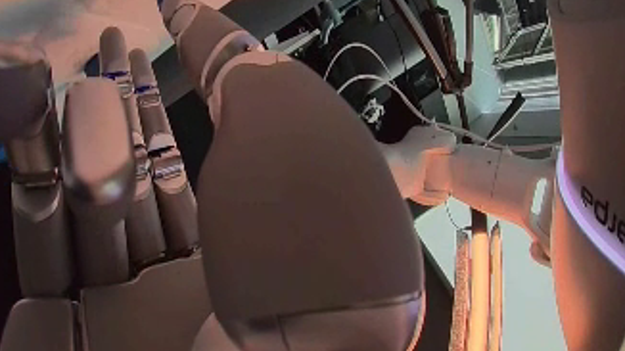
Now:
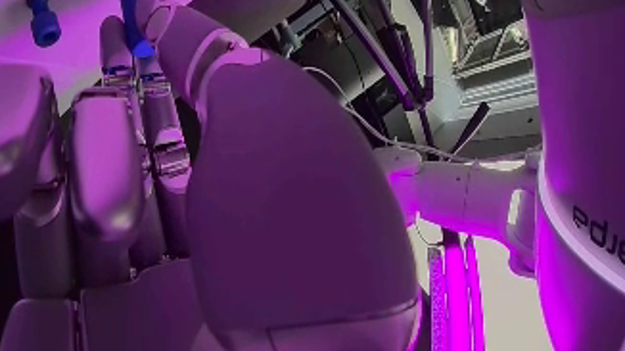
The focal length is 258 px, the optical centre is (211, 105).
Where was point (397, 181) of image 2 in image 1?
[433, 160]
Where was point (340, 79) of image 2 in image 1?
[384, 55]
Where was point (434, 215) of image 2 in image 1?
[464, 197]
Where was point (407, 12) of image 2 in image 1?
out of view
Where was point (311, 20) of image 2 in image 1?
out of view
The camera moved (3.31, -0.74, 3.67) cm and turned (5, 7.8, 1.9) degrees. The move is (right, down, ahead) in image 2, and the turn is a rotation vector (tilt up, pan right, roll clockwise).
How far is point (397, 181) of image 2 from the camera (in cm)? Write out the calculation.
Match in image 1: (433, 160)
Lens distortion: too large to triangulate
Depth ≈ 36.0 cm
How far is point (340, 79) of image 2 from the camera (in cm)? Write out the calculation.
Match in image 1: (384, 55)
Lens distortion: too large to triangulate
Depth ≈ 129.1 cm
